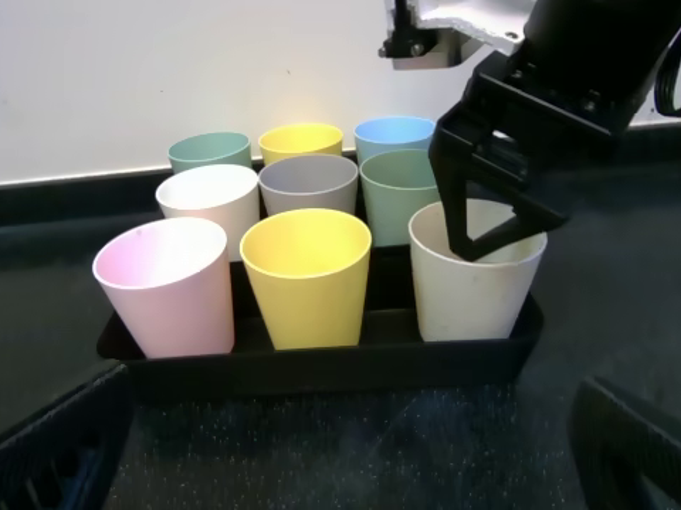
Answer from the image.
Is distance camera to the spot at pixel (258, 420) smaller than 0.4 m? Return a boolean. true
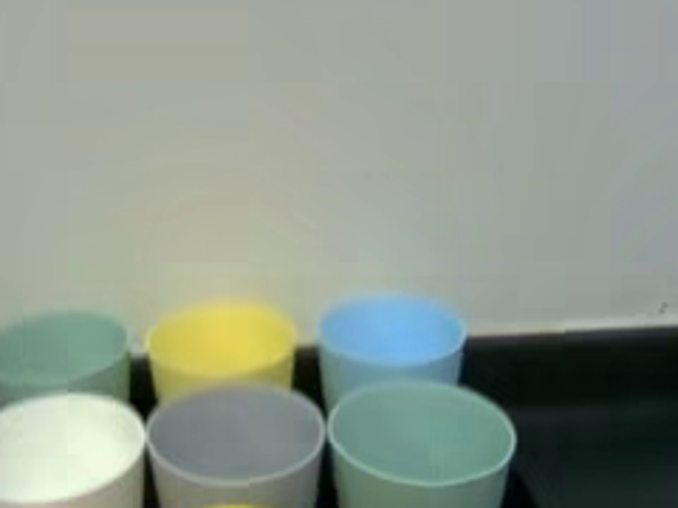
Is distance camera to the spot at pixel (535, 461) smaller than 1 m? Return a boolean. true
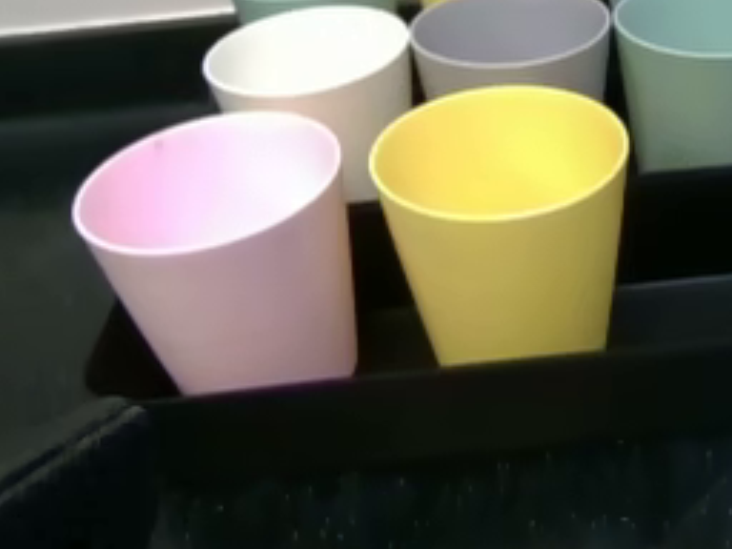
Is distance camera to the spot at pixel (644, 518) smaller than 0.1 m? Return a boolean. false
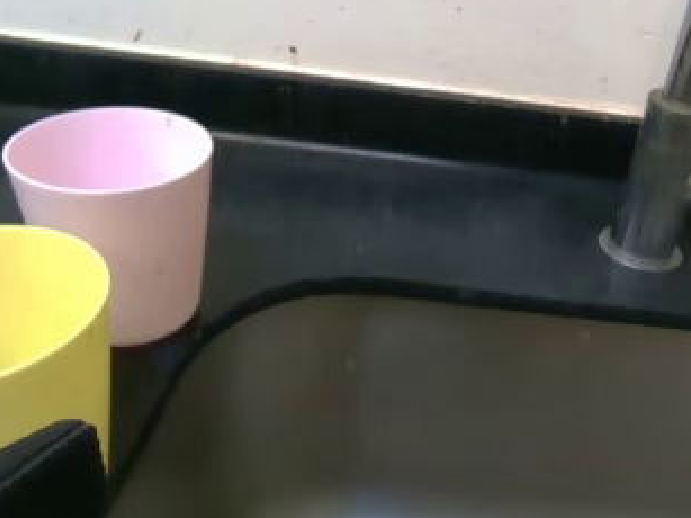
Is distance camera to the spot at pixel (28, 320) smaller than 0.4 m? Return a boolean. true
